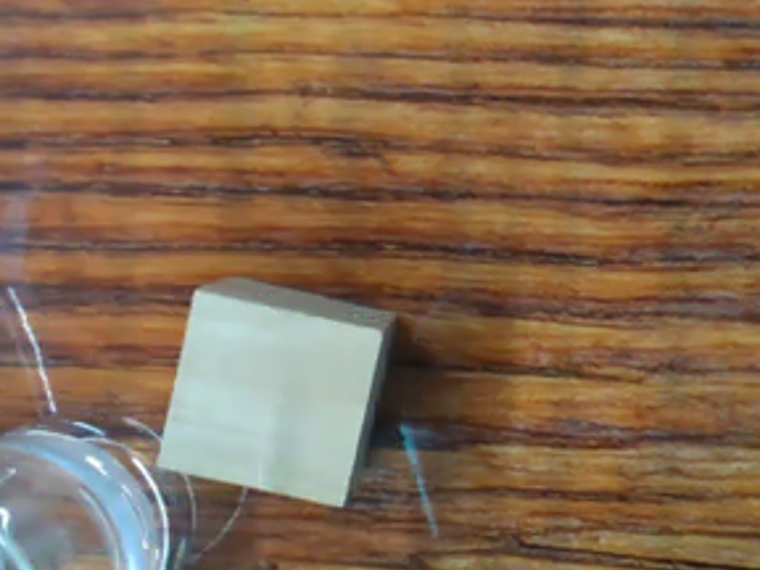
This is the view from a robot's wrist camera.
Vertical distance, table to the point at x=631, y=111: 0 cm
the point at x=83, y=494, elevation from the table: 3 cm
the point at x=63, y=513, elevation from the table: 2 cm
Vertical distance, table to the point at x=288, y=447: 6 cm
